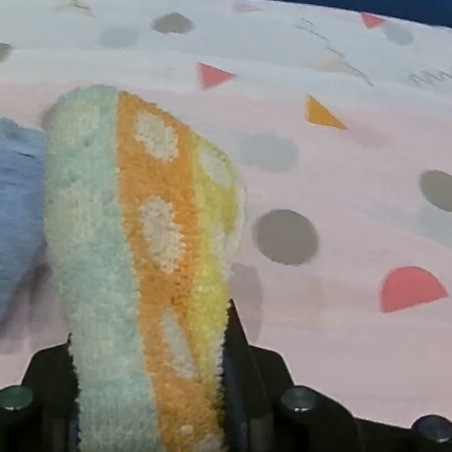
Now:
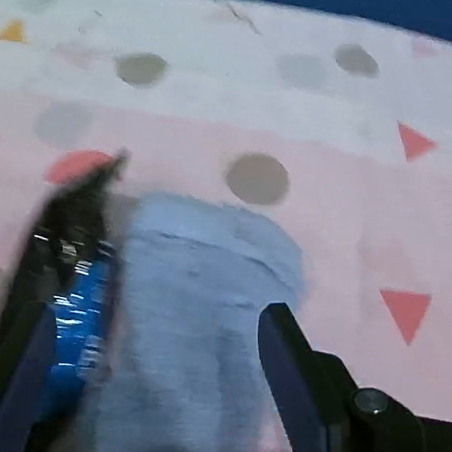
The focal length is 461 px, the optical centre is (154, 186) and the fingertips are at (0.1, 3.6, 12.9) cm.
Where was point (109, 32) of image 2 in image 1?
out of view
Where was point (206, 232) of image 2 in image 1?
out of view
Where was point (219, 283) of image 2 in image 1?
out of view
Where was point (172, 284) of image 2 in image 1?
out of view
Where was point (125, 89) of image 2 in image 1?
out of view
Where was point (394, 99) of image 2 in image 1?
[201, 47]
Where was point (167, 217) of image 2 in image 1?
out of view
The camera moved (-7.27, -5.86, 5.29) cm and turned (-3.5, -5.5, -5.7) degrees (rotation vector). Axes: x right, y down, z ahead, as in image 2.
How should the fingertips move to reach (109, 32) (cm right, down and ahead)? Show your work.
In image 1: out of view, so can't triangulate
Depth by eye ≈ 30.1 cm
Right of the camera ≈ -3.1 cm
Down from the camera ≈ -10.5 cm
From the fingertips = (right, down, depth) − fingertips = (-3.1, -10.5, 30.1) − (0.1, 3.6, 12.9) = (-3.2, -14.1, 17.2) cm
Between the fingers? no
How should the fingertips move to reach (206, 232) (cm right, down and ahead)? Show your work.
In image 1: out of view, so can't triangulate
Depth by eye ≈ 15.4 cm
Right of the camera = (x − centre x) × depth / focal length = (206 − 154) × 15.4 / 461 = 1.7 cm
Down from the camera = (y − centre y) × depth / focal length = (232 − 186) × 15.4 / 461 = 1.5 cm
From the fingertips = (right, down, depth) − fingertips = (1.7, 1.5, 15.4) − (0.1, 3.6, 12.9) = (1.6, -2.1, 2.5) cm
Between the fingers? no
